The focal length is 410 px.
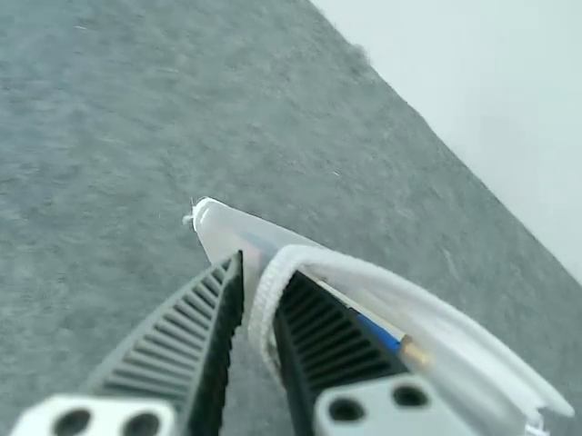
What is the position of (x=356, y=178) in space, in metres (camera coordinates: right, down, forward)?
(0.061, -0.039, 0.376)

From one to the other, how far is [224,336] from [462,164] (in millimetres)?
389

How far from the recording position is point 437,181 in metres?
0.41

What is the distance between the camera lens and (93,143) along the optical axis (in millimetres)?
309

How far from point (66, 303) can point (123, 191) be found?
87mm

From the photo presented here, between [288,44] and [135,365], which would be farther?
[288,44]

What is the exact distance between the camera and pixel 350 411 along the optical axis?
7.4 cm

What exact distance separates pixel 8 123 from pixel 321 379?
1.026 ft

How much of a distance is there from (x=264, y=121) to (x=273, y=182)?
5.9cm

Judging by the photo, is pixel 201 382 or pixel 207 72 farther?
pixel 207 72

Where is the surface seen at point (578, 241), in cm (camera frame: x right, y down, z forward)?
(28.5, 2.0, 40.8)

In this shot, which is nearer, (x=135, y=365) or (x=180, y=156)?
(x=135, y=365)

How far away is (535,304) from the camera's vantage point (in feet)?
1.29

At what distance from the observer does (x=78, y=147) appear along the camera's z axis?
0.30 m

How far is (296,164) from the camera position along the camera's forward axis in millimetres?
360

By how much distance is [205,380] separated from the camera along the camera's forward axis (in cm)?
8.6

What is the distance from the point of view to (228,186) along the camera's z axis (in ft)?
1.09
